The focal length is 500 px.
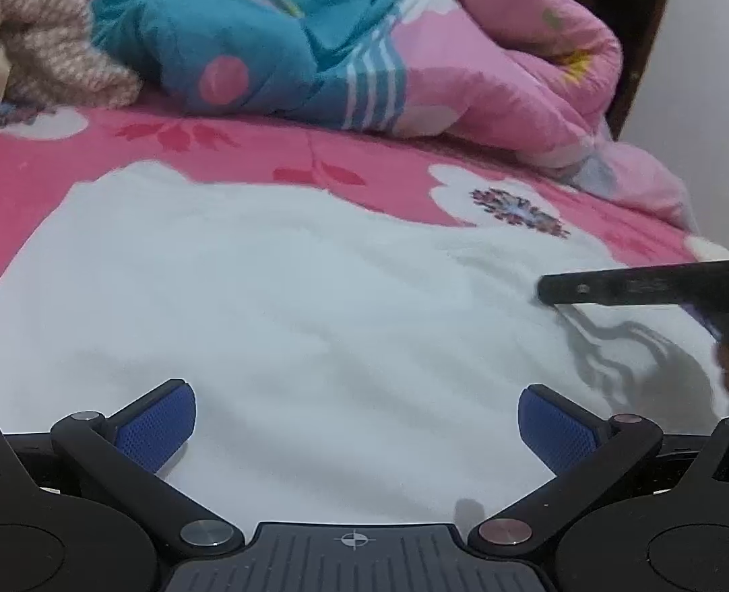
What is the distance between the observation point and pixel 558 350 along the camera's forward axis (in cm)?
24.4

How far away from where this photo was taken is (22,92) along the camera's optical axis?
0.402m

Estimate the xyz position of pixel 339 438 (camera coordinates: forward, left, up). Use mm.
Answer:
(166, 8, -48)

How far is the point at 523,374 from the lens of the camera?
218 mm

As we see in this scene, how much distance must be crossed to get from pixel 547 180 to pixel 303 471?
0.759 m

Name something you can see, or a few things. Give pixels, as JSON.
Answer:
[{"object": "white garment", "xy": [301, 311]}]

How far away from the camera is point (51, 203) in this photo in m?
0.262

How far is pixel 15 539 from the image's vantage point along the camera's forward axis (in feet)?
0.173

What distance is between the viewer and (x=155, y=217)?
0.829 feet

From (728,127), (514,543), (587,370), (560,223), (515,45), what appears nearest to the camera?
(514,543)

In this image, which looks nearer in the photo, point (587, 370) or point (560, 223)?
point (587, 370)

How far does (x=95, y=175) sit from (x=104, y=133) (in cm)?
11.5

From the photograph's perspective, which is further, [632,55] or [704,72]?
[632,55]

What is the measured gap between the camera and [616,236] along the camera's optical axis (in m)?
0.656

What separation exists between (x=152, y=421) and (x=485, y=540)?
8.1cm

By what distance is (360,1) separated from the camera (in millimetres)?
660

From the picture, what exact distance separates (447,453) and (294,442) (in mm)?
54

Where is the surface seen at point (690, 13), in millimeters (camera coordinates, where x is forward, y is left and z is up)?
(1609, -1444, 1210)
